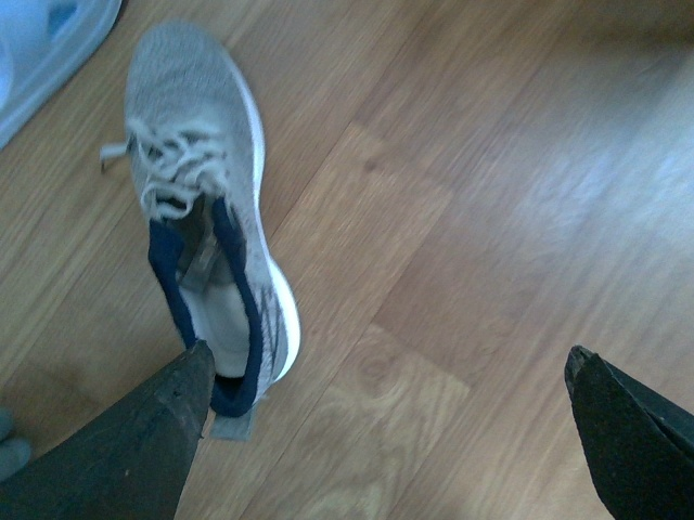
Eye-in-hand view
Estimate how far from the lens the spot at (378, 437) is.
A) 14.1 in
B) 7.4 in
A
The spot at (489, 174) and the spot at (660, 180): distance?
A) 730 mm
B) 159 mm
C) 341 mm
B
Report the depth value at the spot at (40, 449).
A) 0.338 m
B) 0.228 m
A
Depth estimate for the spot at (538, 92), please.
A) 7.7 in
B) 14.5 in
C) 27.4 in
B
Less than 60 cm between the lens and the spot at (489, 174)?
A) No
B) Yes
B
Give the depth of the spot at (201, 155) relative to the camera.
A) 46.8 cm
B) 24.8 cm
B
